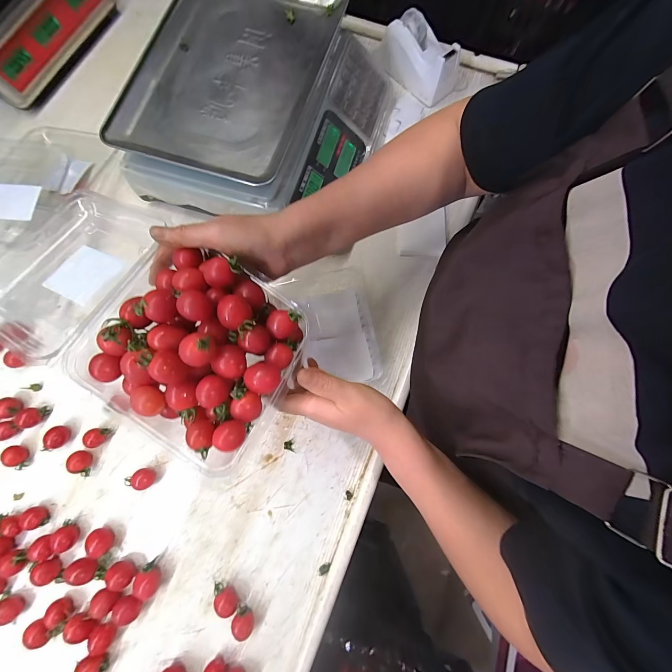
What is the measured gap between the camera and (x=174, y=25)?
16.59 inches

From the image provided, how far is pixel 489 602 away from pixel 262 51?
0.70 m

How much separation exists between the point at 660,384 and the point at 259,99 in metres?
0.50

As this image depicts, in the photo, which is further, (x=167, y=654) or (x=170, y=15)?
(x=170, y=15)

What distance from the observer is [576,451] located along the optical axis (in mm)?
189

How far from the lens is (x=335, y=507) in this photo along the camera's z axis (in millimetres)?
420

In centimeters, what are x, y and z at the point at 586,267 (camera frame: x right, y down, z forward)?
(16.6, -4.6, 20.3)

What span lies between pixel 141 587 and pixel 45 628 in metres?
0.13

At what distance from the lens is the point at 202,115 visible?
0.40m

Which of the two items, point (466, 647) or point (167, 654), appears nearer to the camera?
point (167, 654)

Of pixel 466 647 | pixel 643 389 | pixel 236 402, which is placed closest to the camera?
pixel 643 389

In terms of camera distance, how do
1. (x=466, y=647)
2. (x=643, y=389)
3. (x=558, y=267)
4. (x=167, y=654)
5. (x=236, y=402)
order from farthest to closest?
(x=466, y=647), (x=167, y=654), (x=236, y=402), (x=558, y=267), (x=643, y=389)

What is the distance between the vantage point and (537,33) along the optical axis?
1.718 feet

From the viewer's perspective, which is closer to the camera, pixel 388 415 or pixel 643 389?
pixel 643 389

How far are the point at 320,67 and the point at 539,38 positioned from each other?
41.1cm

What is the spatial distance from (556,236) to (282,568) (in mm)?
481

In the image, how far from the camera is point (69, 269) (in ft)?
1.07

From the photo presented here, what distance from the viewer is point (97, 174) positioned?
20.48 inches

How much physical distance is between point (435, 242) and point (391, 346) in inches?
7.24

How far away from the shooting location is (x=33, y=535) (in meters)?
0.41

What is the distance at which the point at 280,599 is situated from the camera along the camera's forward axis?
15.69 inches

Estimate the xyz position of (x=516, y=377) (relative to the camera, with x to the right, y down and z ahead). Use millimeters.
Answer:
(124, 28, 210)

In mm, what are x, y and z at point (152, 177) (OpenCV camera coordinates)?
(-258, -224, 421)
